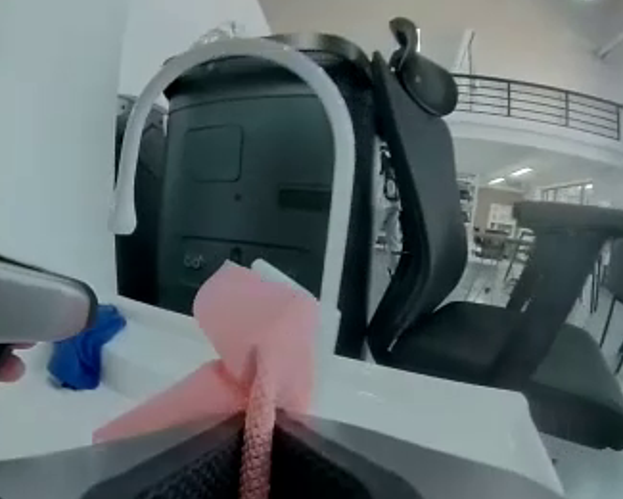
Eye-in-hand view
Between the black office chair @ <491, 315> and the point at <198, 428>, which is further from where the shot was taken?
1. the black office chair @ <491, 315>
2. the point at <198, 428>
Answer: 1
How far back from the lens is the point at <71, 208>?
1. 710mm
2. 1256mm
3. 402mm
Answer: 3
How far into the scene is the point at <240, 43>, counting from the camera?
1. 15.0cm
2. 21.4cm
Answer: 2
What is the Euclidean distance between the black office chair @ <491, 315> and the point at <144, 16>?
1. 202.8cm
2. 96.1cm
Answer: 1
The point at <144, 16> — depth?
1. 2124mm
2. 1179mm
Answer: 2
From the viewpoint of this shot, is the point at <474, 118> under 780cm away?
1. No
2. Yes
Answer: 2
